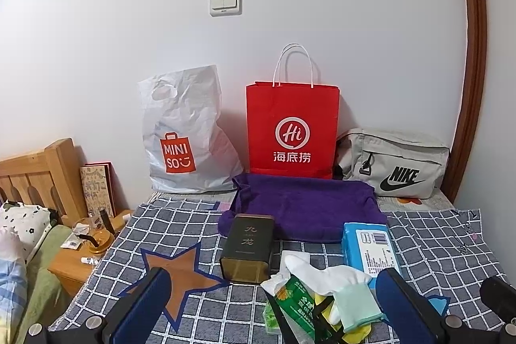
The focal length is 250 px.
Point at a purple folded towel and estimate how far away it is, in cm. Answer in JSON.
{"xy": [305, 207], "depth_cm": 59.3}
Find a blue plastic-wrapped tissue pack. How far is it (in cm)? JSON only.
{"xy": [369, 247], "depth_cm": 39.9}
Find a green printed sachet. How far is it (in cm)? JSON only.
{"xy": [296, 307], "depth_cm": 30.6}
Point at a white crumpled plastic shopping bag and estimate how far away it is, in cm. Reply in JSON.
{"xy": [181, 134], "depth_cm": 52.0}
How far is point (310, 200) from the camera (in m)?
0.620
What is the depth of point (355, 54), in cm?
59.1
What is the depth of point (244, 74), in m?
0.636
